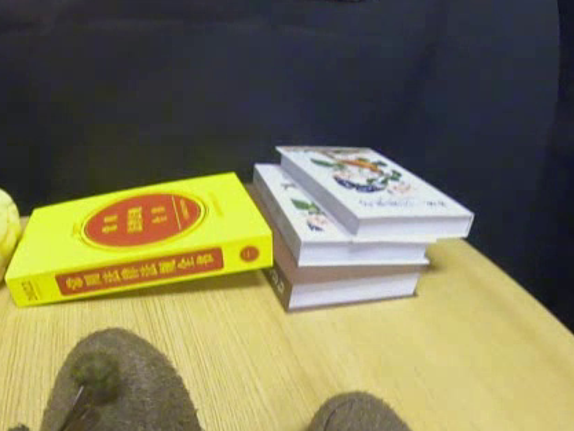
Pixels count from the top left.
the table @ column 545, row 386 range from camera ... 14.1 inches
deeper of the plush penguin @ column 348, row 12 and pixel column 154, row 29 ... Plush penguin not found
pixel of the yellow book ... column 142, row 238
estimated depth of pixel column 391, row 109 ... 30.4 inches
